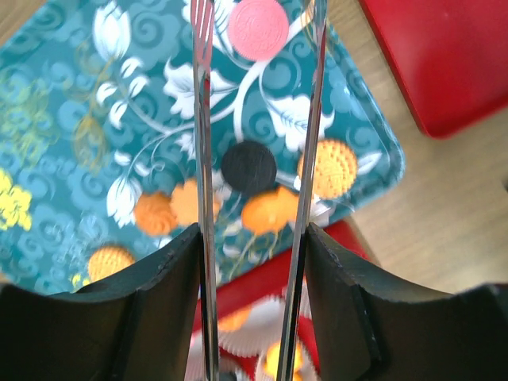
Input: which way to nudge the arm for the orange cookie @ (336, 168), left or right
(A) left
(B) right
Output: B
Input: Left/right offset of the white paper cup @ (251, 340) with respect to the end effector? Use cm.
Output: Left 0.3 cm.
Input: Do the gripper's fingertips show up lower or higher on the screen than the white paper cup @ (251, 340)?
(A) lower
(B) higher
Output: B
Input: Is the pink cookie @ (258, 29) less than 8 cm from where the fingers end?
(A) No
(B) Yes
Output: A
